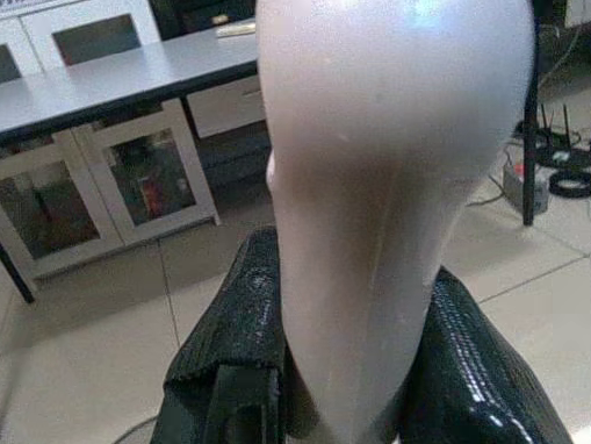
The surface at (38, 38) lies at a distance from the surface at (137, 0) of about 1 ft.
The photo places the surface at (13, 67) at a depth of 4 ft.
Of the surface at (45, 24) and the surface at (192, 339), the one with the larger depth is the surface at (45, 24).
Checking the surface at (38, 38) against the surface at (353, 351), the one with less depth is the surface at (353, 351).
